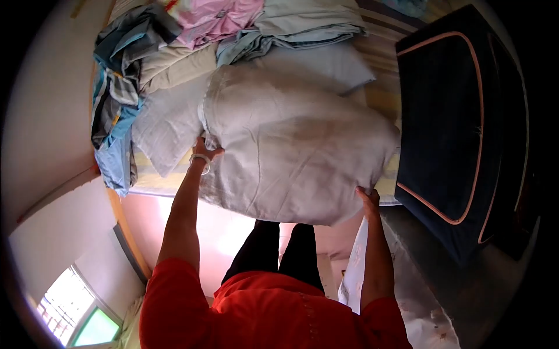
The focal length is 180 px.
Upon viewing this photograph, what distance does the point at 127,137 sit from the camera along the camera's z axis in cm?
50.3

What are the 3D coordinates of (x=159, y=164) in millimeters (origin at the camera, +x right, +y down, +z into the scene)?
(-401, -20, 542)

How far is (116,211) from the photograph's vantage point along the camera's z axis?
1.321 metres

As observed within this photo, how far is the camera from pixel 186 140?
528 millimetres

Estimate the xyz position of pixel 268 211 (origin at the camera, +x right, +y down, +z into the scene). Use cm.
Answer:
(-1.4, 13.6, 58.5)

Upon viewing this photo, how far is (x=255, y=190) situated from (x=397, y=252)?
25.53 inches

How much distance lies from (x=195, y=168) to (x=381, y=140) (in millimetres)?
528

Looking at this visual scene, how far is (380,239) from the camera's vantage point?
1.255 ft

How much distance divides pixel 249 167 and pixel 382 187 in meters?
0.478

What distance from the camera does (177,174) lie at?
623 millimetres

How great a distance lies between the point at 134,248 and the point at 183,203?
1.839 meters

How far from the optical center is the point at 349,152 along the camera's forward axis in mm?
478

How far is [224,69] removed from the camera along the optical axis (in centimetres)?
37.8

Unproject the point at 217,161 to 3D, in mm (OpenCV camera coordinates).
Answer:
(-177, -29, 546)

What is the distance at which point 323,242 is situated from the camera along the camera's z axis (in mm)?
1198

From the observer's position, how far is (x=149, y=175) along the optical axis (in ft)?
2.091

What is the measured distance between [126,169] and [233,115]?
53.8 cm

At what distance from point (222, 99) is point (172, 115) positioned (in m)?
0.244
